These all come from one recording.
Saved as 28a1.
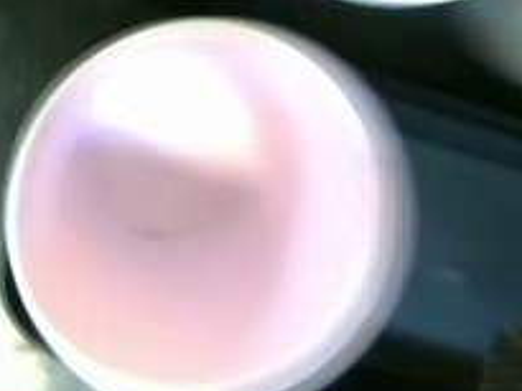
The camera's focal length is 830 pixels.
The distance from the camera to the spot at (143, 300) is 7.2 inches.
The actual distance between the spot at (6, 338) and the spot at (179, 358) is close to 3.8 inches.
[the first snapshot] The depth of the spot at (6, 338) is 10.0 inches.
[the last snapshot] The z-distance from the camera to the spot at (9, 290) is 10.0 inches.
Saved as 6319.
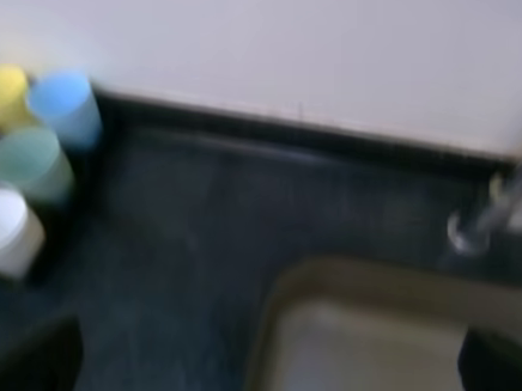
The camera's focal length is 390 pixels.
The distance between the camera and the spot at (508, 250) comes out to 17.4 inches.
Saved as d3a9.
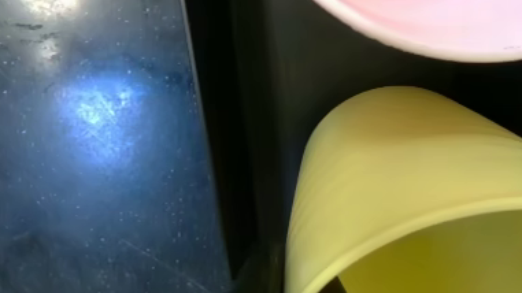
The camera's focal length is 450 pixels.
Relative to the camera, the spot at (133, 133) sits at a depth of 5.9 inches.
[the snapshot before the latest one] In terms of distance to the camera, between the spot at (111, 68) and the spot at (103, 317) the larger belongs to the spot at (111, 68).
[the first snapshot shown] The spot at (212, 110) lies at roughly 7.0 inches from the camera.
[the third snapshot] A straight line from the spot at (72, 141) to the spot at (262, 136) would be 2.5 inches long.
